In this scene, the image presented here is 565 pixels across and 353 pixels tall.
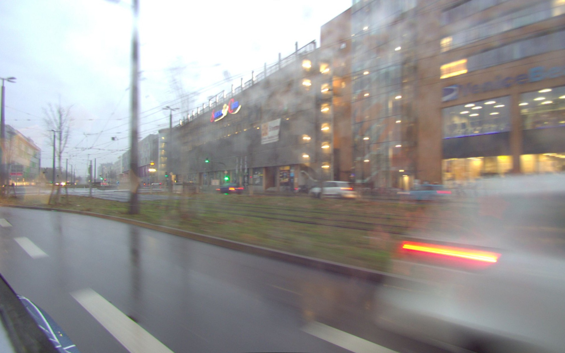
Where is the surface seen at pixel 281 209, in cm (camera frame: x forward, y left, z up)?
(1767, -22, -197)

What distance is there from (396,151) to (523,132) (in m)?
12.2

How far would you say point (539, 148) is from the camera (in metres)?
28.4

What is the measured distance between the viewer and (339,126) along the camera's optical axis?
49.6m

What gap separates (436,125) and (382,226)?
30.8m

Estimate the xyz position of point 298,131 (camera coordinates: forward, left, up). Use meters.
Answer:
(49.03, -3.45, 7.22)

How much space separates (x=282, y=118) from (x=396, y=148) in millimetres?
20835

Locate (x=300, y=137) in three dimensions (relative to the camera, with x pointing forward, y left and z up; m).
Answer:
(50.65, -3.90, 6.40)

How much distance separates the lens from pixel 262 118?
64347mm

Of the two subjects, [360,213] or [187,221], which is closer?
[187,221]

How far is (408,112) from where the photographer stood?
38.5 m

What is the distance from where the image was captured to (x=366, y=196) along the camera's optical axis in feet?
74.9

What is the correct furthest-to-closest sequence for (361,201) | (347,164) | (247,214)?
(347,164)
(361,201)
(247,214)

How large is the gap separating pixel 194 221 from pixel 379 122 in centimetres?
3432

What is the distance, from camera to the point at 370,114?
3976 cm

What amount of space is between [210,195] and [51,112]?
1957 cm

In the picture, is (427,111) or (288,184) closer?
(427,111)

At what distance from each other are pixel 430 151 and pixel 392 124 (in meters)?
5.63

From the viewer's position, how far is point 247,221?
36.0ft

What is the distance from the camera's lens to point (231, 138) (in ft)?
235

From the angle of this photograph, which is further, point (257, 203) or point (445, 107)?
point (445, 107)

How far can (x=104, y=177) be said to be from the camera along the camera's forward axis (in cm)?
6236

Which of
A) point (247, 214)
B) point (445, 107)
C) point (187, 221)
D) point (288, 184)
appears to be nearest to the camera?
point (187, 221)
